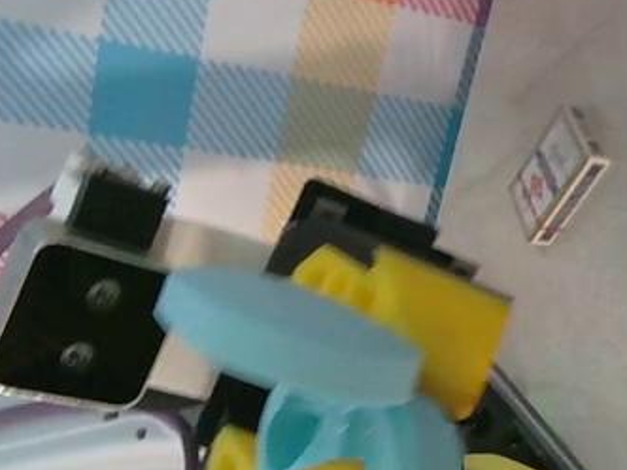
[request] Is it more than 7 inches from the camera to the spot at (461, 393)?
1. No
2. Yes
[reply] 1
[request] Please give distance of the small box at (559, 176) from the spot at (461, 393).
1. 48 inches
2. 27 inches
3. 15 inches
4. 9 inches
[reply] 3
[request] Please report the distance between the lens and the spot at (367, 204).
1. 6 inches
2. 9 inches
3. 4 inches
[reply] 2
